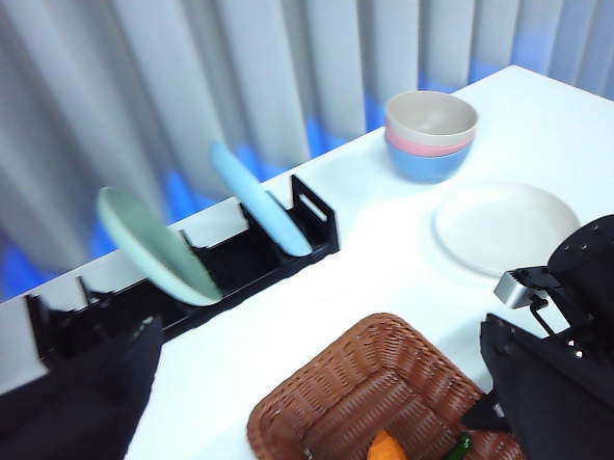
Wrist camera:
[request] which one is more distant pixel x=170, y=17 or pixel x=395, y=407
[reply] Pixel x=170, y=17
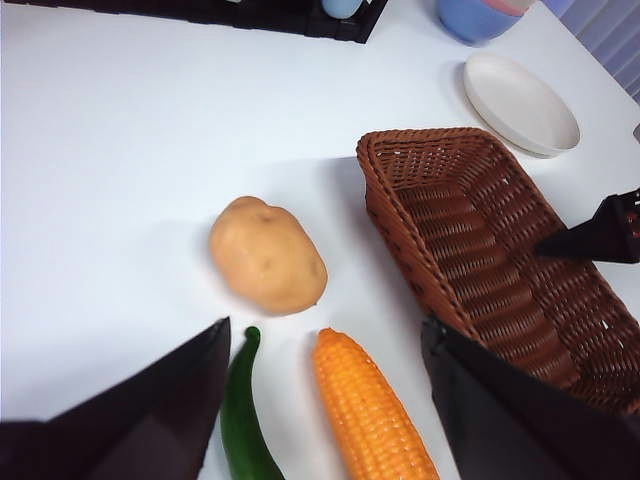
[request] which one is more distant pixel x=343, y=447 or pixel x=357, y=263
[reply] Pixel x=357, y=263
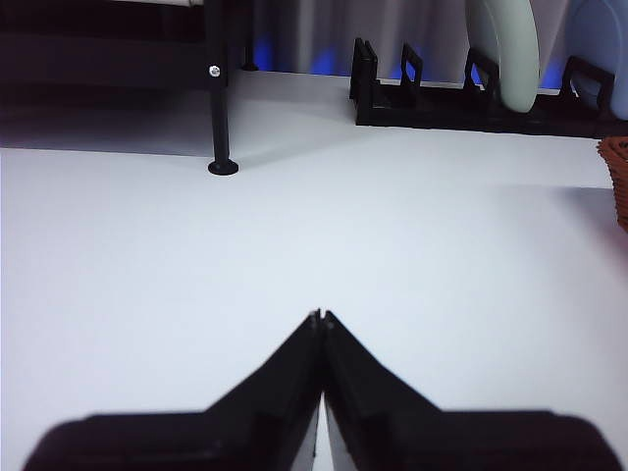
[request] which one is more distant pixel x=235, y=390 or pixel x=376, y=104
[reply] Pixel x=376, y=104
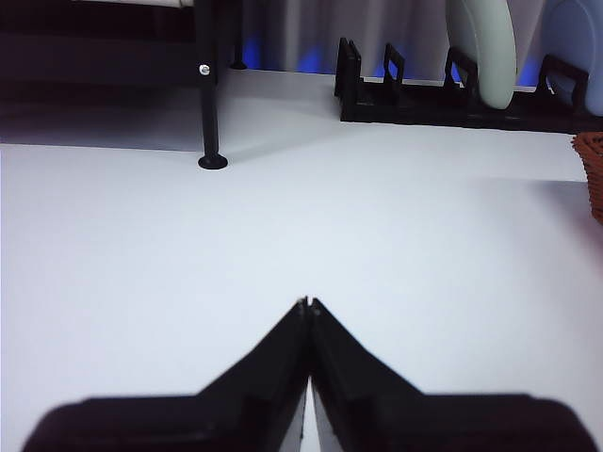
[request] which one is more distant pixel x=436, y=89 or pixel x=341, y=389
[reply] Pixel x=436, y=89
